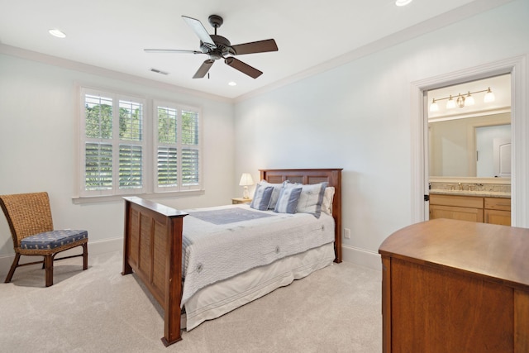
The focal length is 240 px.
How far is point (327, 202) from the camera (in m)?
3.250
